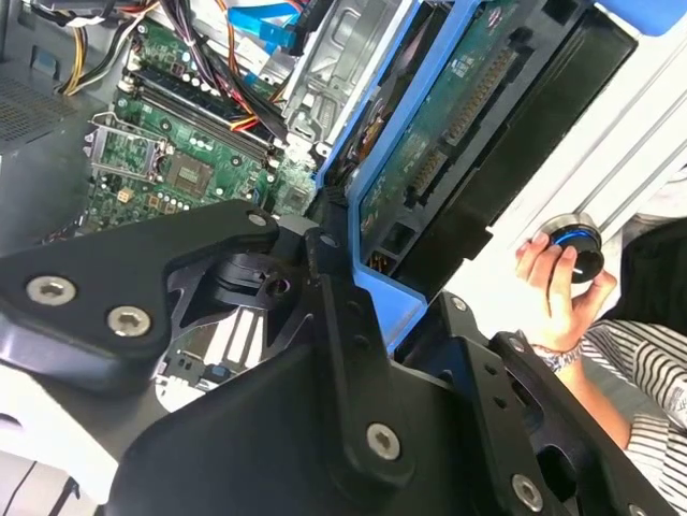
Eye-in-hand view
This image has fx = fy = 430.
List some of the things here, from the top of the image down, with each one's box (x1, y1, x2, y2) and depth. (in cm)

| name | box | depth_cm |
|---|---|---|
| green computer motherboard | [83, 23, 315, 231] | 43.7 |
| silver beaded bracelet | [531, 343, 582, 373] | 51.6 |

